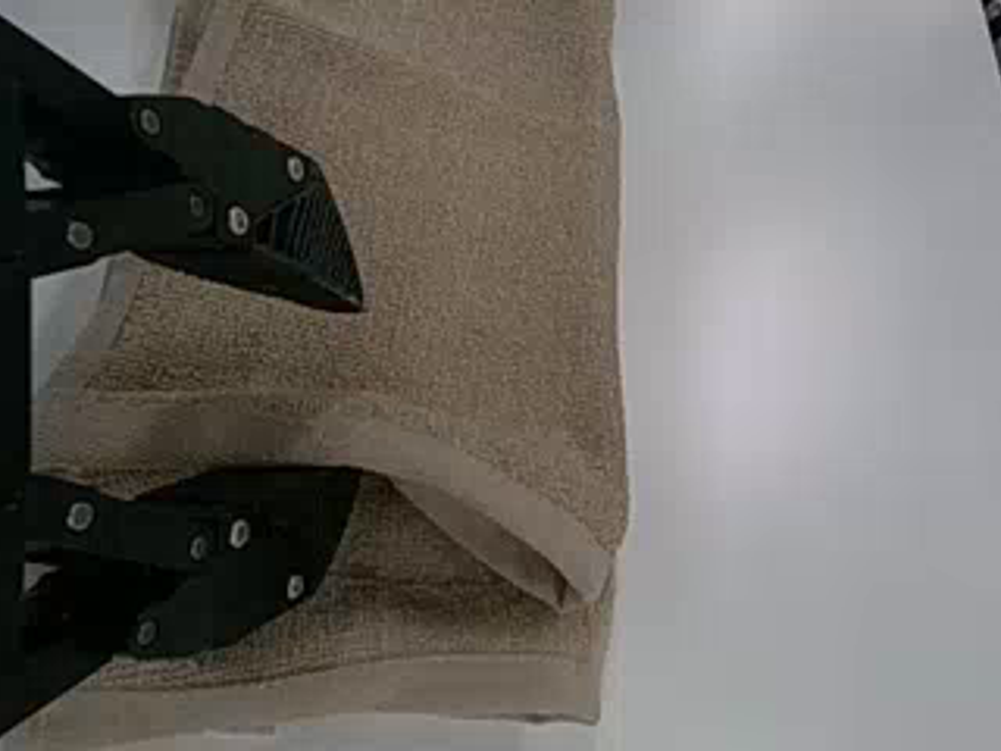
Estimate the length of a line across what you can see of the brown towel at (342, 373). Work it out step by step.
True span: about 17.3 cm
Edges: (57, 373), (617, 373)
Apparent span = 617 - 57 = 560 px
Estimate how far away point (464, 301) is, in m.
0.25
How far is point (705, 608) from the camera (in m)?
0.26
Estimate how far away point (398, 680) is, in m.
0.18
